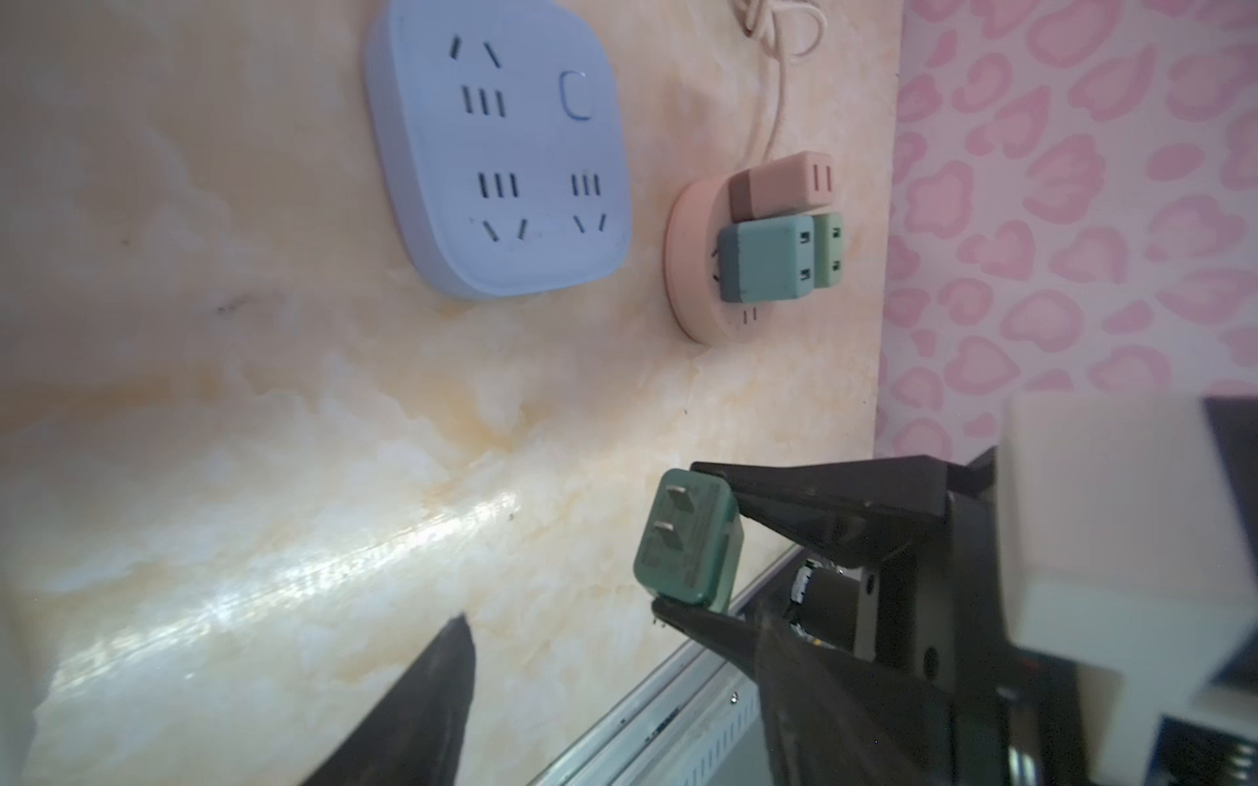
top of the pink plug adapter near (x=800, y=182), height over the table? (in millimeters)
Its top is 76 millimeters up.
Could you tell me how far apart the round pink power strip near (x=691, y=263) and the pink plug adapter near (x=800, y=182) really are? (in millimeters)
About 68 millimeters apart.
